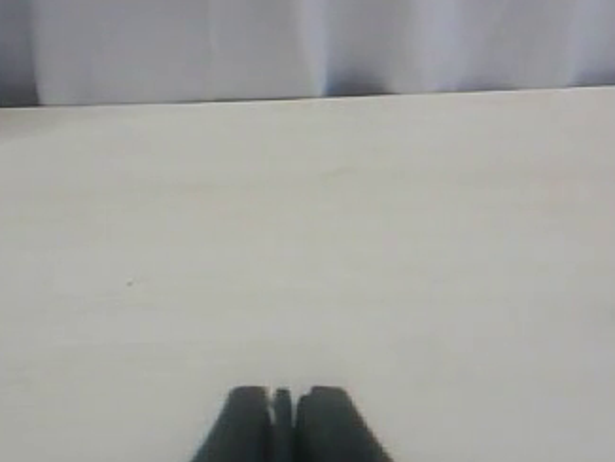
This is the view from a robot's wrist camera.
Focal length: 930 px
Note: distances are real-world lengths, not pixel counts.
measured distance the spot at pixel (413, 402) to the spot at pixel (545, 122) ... 12.2 in
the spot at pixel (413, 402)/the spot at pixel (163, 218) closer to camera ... The spot at pixel (413, 402)
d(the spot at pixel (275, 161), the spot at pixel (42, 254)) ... 6.4 in
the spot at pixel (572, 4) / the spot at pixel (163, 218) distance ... 13.1 in
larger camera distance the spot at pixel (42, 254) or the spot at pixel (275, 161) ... The spot at pixel (275, 161)
